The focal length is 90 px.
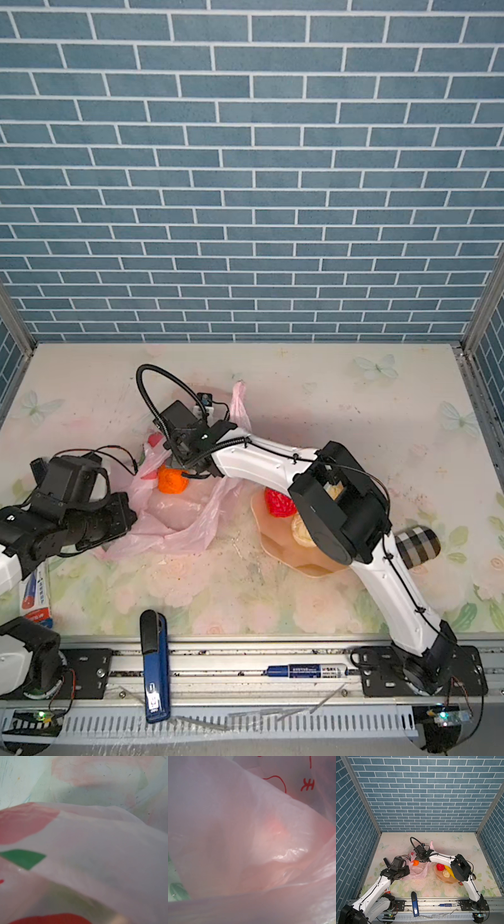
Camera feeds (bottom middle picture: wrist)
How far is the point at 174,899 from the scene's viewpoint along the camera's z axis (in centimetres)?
14.7

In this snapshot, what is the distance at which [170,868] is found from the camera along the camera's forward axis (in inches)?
5.79

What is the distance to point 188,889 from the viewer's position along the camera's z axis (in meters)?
0.148

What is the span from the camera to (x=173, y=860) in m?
0.147

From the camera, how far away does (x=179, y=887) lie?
0.149 metres

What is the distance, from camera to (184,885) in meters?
0.149

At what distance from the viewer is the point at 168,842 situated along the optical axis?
0.146m
